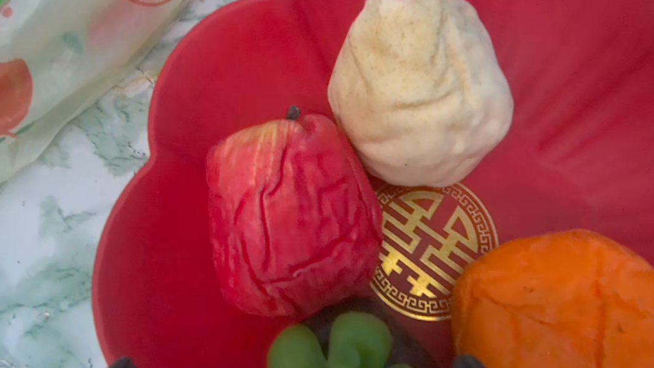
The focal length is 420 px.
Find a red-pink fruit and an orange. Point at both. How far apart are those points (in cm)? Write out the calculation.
Red-pink fruit: at (294, 208), depth ≈ 13.8 cm
Orange: at (569, 318), depth ≈ 12.3 cm
Gap in the image plane ≈ 8.4 cm
Depth gap = 13.8 - 12.3 = 1.5 cm
Total distance = √(gap in the image plane² + depth gap²) = √(8.4² + 1.5²) = 8.5 cm
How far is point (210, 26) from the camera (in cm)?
19.0
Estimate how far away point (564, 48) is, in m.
0.180
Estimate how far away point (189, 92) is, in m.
0.190
